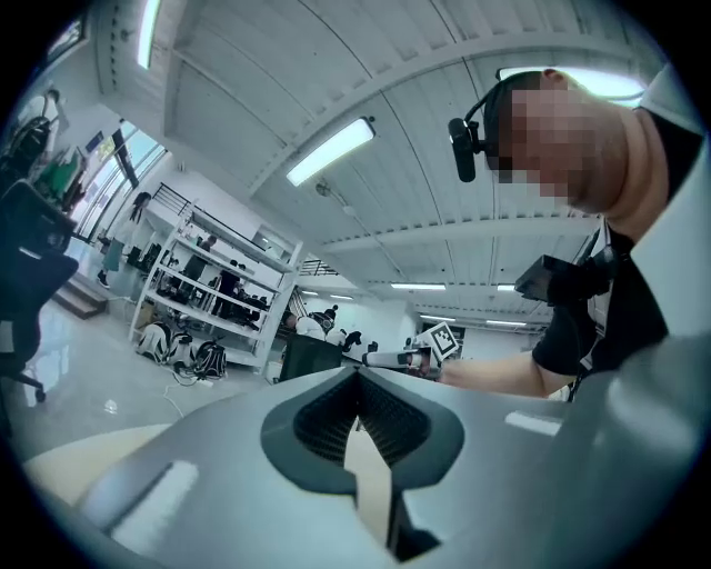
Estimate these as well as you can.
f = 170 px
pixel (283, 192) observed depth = 2.50 meters
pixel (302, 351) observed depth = 1.15 meters
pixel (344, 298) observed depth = 5.97 meters
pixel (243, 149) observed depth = 1.73 meters
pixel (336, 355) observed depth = 1.31 meters
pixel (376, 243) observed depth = 2.97 meters
